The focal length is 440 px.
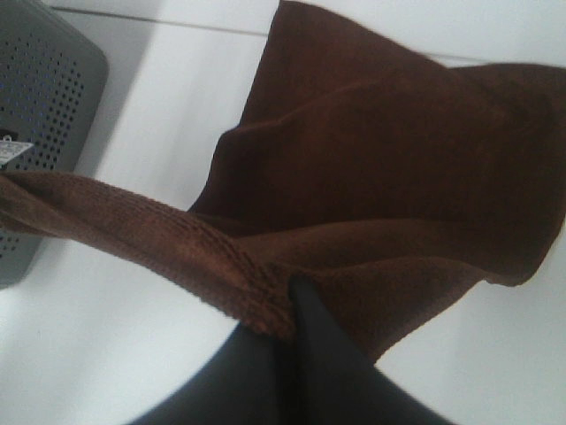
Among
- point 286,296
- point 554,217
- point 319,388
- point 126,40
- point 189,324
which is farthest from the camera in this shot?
point 126,40

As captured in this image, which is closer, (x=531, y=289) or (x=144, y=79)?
(x=531, y=289)

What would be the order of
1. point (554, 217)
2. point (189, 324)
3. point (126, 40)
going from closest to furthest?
point (554, 217) → point (189, 324) → point (126, 40)

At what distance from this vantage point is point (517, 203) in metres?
0.370

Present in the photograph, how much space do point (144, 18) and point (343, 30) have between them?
0.251 meters

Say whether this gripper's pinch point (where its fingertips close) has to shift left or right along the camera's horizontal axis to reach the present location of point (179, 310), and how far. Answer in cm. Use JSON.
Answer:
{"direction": "left", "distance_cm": 10.9}

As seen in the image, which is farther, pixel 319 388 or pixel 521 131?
pixel 521 131

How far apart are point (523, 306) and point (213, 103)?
36.3cm

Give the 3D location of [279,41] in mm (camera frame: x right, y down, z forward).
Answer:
(-3, -163, 464)

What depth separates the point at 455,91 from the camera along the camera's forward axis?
399mm

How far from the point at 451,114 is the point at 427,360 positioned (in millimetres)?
216

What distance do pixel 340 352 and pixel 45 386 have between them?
0.528 metres

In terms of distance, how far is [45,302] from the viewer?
19.90 inches

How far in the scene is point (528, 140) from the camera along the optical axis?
37.7 cm

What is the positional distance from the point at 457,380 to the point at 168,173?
351mm

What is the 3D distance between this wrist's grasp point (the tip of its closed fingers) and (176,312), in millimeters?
370

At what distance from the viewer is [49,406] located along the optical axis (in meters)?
0.489

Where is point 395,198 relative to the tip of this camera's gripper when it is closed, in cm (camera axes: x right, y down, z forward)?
(9.7, -3.0, 26.3)

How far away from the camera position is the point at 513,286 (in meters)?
0.379

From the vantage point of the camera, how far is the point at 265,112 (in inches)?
17.59

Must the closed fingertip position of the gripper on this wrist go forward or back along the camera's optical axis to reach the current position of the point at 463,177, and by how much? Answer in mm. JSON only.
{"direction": "forward", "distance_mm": 257}

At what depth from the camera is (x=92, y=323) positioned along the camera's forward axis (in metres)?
0.485

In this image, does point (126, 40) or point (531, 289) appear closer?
point (531, 289)

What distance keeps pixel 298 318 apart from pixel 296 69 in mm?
384

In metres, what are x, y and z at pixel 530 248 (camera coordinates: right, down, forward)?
(0.203, 0.042, 0.367)

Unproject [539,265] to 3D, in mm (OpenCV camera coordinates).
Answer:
(216, 57, 376)

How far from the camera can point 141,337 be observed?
0.469m
